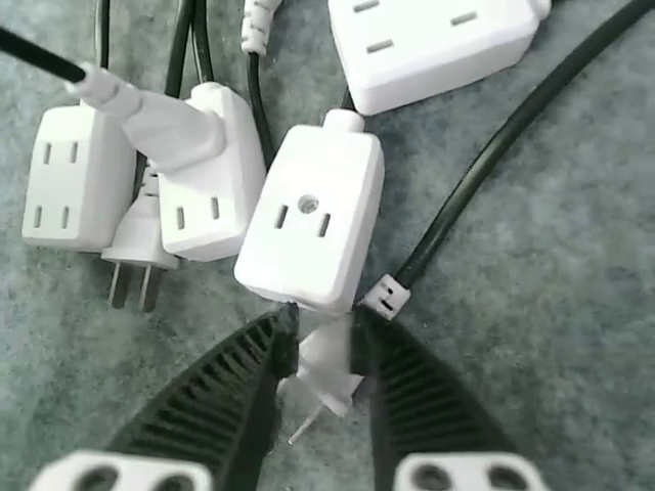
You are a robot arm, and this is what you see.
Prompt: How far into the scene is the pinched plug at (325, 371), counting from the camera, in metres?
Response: 0.123 metres from the camera.

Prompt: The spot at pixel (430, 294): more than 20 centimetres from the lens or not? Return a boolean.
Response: false

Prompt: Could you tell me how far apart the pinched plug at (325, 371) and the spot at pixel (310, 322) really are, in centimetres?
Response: Straight line: 1.4 centimetres.

